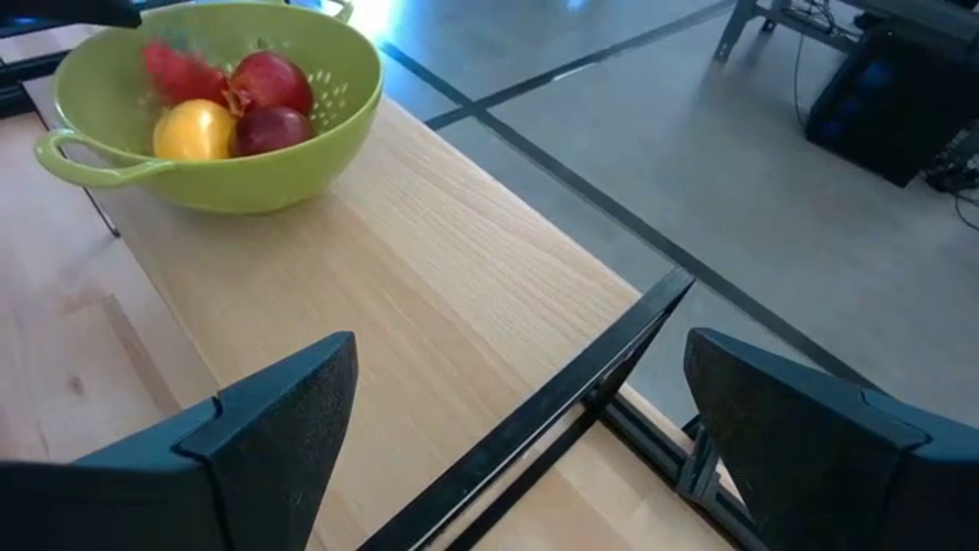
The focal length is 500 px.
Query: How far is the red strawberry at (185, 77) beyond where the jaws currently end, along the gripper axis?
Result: ~204 millimeters
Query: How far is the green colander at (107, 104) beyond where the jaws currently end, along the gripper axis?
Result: ~168 millimeters
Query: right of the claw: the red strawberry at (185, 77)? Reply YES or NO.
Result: NO
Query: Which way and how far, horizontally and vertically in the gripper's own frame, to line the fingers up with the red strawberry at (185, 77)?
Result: left 181 millimeters, up 62 millimeters
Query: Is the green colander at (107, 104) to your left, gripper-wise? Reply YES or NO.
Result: YES
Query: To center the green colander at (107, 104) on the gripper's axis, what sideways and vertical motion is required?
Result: left 204 millimeters, up 48 millimeters
